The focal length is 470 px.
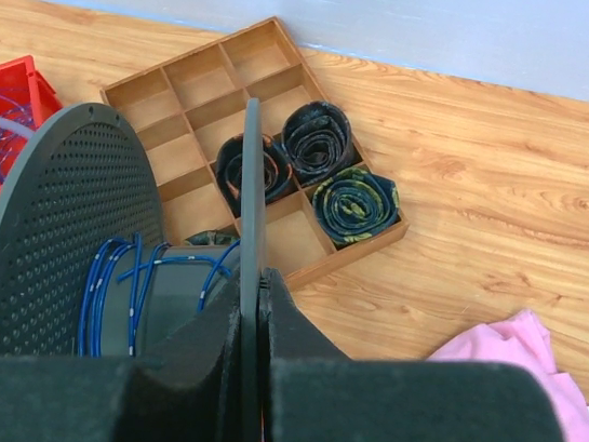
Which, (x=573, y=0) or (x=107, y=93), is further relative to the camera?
(x=107, y=93)

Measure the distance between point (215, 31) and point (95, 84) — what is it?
0.636ft

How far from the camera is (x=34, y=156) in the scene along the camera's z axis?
0.13 meters

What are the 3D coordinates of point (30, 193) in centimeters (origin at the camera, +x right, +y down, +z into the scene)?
(-7.3, -0.7, 12.5)

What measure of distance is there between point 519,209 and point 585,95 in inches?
7.52

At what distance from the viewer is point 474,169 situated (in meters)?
0.59

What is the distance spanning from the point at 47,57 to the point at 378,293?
59.9cm

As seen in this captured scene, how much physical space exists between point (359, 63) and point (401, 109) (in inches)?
3.78

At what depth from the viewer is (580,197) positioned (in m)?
0.57

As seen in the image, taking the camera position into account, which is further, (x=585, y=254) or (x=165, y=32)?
(x=165, y=32)

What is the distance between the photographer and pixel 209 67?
65.0 cm

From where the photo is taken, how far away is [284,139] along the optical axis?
0.54 m

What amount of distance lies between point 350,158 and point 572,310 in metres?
0.29

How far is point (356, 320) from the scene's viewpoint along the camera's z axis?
523 mm

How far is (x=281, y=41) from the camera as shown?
25.37 inches

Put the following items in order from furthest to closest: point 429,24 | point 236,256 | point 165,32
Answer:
point 165,32, point 429,24, point 236,256

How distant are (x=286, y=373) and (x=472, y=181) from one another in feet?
1.95

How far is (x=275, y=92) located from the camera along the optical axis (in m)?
0.63

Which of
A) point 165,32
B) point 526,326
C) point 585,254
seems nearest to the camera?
point 526,326

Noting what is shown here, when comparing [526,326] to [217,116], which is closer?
[526,326]

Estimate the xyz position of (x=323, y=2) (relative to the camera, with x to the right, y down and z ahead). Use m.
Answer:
(0.037, -0.281, 0.596)

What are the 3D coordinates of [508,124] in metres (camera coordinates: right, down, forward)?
(0.277, -0.125, 0.610)

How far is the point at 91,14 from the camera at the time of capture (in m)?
0.72
